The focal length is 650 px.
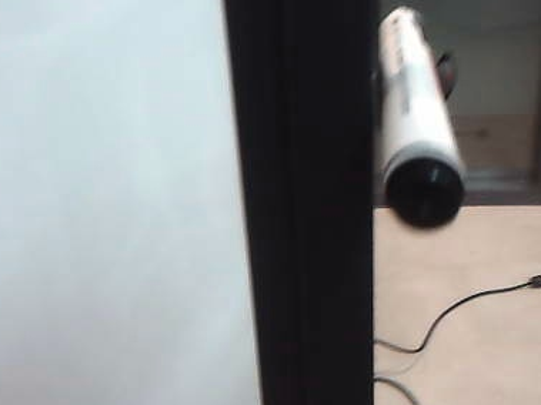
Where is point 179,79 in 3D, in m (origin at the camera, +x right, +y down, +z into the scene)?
(-0.024, -0.033, 0.175)

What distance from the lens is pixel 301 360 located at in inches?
7.94

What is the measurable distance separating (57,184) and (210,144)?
46 mm

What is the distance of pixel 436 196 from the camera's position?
0.12 m

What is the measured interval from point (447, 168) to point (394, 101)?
0.03 metres

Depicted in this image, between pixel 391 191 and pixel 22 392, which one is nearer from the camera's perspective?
pixel 391 191

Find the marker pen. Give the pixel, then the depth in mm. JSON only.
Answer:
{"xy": [418, 130], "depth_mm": 127}

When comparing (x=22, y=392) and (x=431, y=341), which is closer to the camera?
(x=22, y=392)

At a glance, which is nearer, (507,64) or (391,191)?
(391,191)

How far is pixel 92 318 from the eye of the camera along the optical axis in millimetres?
213

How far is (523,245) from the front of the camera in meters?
1.70

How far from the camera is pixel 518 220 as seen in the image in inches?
71.32

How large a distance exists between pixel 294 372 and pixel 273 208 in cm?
6.0

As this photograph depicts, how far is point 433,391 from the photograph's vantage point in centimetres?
126.2

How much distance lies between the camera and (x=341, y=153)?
162 millimetres

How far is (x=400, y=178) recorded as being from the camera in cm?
11.8

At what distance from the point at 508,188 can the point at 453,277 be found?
0.43 m

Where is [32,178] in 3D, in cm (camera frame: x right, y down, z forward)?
(-6.6, -0.7, 19.3)
